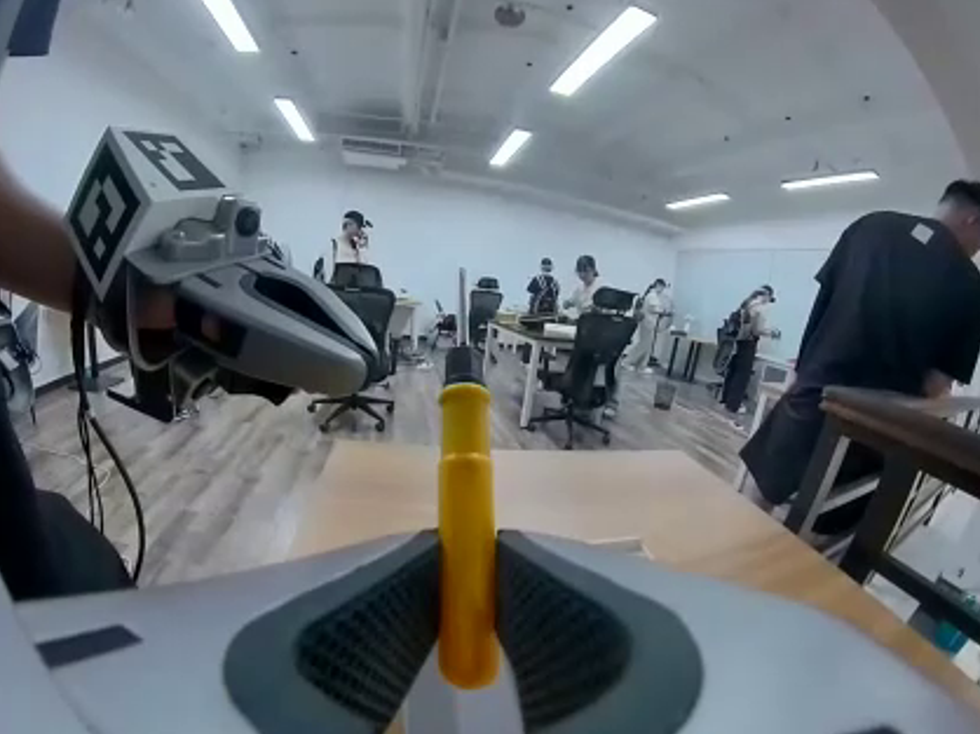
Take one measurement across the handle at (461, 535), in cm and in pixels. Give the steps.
Actual span ≈ 1.8 cm
Endpoints: (438, 536), (497, 534)
Span in pixels = √((497 - 438)² + (536 - 534)²) = 59 px
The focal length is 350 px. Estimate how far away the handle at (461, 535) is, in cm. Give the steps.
Distance from the camera = focal length · actual span / span in pixels = 350 · 1.8 / 59 = 10.7 cm
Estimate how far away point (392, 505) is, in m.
0.504
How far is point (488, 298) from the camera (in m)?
4.787
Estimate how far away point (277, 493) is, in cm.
158.2
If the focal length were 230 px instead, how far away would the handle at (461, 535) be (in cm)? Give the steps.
Distance from the camera = focal length · actual span / span in pixels = 230 · 1.8 / 59 = 7.0 cm
